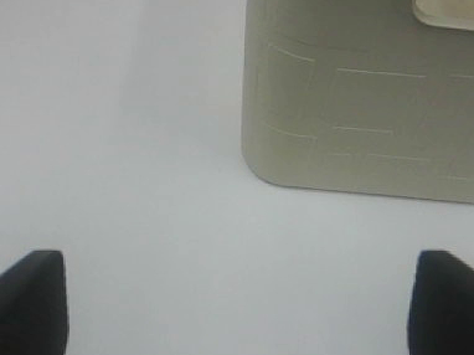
In this image, the depth of the beige basket at (x=424, y=94) is roughly 0.325 m.
The horizontal offset in the image from the tool tip to the beige basket at (x=424, y=94) is 0.102 m right.
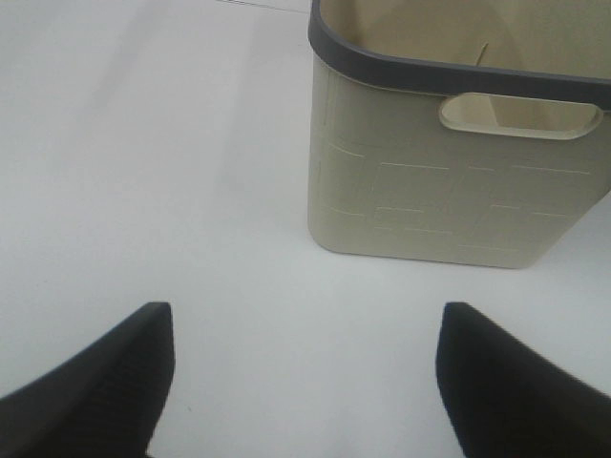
In this image, the depth of the beige basket at (x=430, y=199) is roughly 0.344 m.
The horizontal offset in the image from the tool tip to the beige basket at (x=430, y=199) is 0.094 m right.
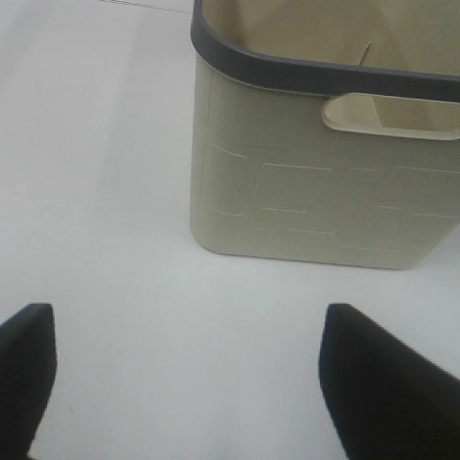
In this image, the depth of the beige basket at (x=341, y=192) is roughly 0.333 m.
The horizontal offset in the image from the tool tip to the beige basket at (x=341, y=192) is 0.111 m right.
